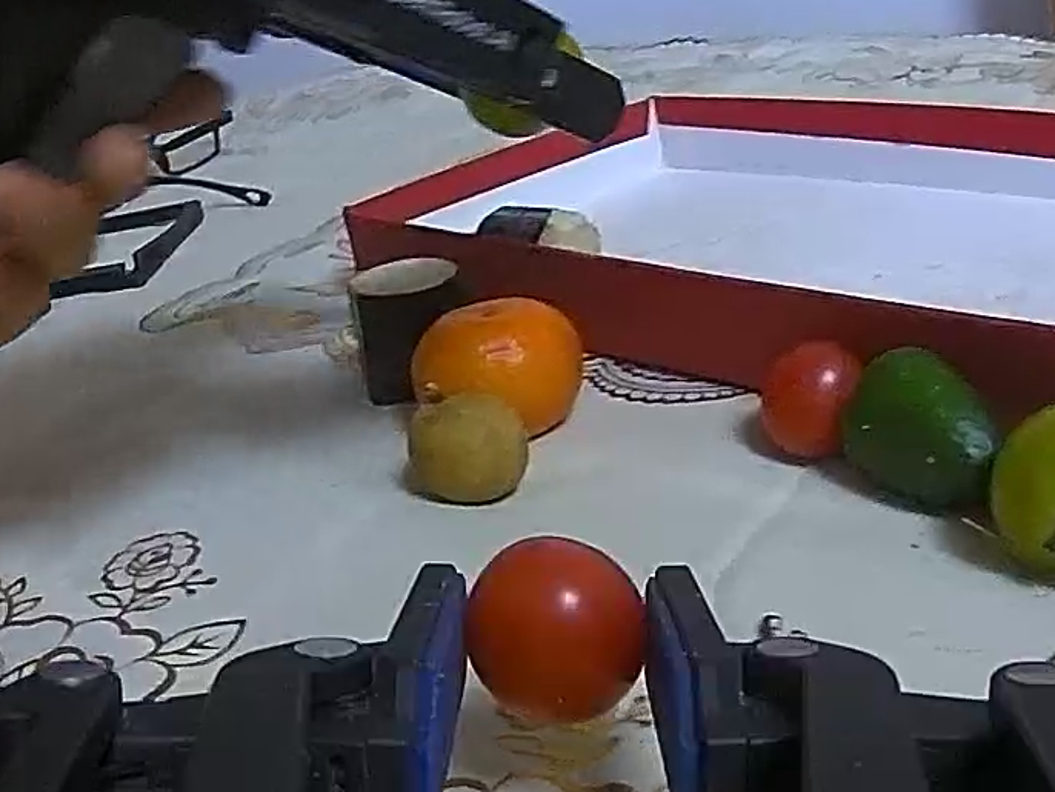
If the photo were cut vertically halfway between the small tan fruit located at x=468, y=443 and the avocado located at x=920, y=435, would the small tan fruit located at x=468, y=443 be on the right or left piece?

left

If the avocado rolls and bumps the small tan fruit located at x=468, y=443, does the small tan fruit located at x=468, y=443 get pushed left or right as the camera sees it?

left

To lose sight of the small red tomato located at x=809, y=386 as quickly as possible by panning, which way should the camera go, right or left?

left

